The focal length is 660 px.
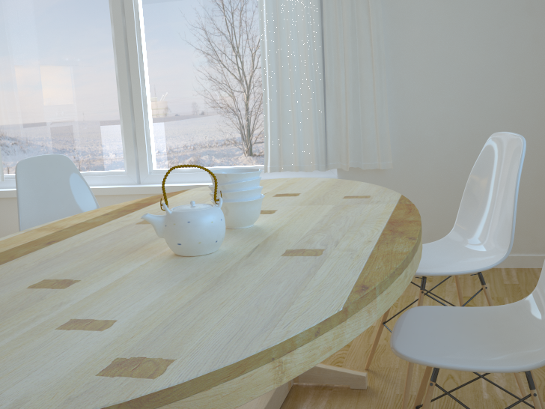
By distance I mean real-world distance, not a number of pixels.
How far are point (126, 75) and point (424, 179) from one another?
203 centimetres

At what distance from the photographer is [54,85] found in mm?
4547

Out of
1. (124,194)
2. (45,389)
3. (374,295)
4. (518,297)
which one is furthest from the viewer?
(124,194)

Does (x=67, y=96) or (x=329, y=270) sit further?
(x=67, y=96)

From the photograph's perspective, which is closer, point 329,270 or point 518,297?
point 329,270

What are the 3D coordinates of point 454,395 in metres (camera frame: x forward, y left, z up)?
(2.34, -0.64, -0.67)

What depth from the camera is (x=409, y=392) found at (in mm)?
2388

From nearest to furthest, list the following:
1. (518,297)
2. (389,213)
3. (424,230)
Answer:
(389,213) → (518,297) → (424,230)

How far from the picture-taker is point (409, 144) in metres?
3.87

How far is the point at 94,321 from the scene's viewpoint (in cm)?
114

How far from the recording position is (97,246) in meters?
1.74

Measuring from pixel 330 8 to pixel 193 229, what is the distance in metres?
2.62

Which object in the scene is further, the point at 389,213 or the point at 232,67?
the point at 232,67

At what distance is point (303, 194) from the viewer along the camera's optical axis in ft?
7.76

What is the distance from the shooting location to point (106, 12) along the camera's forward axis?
435 cm

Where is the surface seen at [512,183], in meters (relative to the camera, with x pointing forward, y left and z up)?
(2.24, -0.82, 0.07)

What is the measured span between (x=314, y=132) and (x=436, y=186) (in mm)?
781

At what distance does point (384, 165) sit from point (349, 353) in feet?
4.61

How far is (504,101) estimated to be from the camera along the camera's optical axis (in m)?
3.69

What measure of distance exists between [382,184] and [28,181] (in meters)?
2.09

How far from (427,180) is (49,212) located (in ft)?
7.10

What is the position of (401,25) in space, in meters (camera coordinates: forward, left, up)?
(3.76, -0.75, 1.03)

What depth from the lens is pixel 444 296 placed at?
342 centimetres
